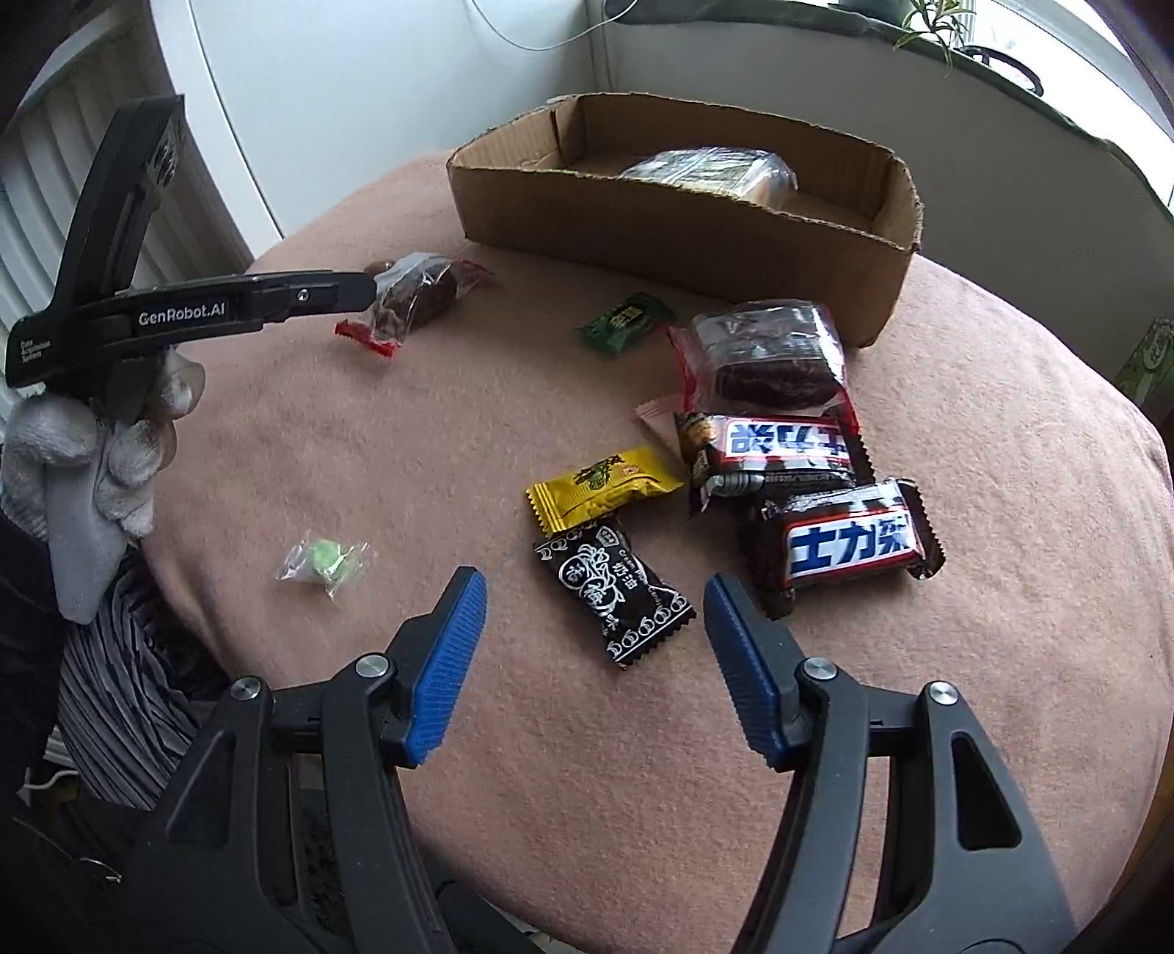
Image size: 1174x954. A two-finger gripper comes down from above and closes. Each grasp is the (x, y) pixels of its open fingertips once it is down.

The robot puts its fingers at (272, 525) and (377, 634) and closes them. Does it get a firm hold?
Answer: Yes

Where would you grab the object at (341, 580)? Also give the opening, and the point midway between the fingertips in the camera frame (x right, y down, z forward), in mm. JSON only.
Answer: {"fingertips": [[293, 649], [361, 487]], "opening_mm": 71, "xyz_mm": [-102, 39, 149]}

